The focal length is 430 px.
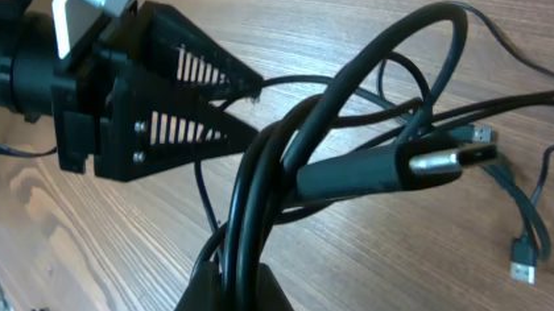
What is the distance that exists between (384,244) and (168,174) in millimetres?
299

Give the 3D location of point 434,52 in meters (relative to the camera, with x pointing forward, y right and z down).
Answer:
(0.396, 0.142, -0.094)

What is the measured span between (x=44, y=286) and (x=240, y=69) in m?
0.61

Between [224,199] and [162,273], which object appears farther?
[162,273]

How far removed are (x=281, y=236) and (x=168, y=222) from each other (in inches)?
6.81

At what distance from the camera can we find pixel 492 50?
36.9 cm

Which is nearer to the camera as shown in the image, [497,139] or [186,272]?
[497,139]

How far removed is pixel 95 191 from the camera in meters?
0.65

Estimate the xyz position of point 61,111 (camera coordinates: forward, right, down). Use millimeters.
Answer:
(195, -103, -21)

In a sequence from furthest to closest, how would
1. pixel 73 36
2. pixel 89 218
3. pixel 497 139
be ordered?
pixel 89 218
pixel 497 139
pixel 73 36

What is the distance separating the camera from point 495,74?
36.5 cm

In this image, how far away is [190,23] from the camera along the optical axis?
0.828ft

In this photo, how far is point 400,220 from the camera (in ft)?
1.26

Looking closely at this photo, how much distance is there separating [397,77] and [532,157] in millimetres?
130

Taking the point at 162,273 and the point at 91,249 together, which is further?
the point at 91,249

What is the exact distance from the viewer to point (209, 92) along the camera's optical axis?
10.36 inches

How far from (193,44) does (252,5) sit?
318 millimetres

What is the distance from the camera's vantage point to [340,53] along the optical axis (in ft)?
1.48

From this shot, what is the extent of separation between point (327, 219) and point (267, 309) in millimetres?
354

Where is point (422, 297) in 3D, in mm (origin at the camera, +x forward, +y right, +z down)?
(362, 115, 113)

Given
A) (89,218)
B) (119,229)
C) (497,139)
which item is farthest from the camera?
(89,218)

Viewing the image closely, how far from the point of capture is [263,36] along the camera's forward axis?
20.42 inches

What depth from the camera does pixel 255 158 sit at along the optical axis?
97 millimetres
